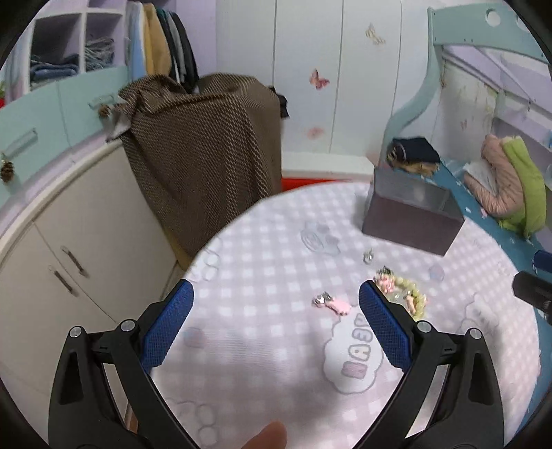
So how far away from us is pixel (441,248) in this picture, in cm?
23.6
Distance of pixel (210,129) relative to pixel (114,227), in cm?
45.8
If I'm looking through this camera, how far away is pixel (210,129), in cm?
55.8
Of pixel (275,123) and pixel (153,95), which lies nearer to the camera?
pixel (153,95)
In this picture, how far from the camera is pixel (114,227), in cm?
55.9
